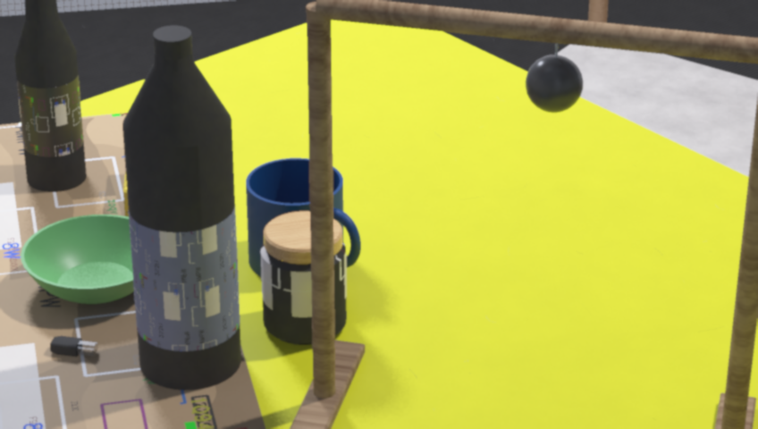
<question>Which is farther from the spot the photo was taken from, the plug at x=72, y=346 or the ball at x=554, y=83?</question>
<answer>The plug.</answer>
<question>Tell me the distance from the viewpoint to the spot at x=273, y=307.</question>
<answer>I'd say 1.71 meters.</answer>
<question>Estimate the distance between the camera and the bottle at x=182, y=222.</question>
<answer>It's 1.58 meters away.</answer>
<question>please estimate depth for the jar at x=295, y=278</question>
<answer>That's 1.69 meters.</answer>
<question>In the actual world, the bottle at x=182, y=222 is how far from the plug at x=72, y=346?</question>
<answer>About 0.19 meters.</answer>
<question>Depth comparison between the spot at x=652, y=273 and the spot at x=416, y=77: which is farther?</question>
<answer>The farther one is the spot at x=416, y=77.</answer>
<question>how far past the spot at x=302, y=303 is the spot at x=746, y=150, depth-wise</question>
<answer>by 0.98 meters</answer>
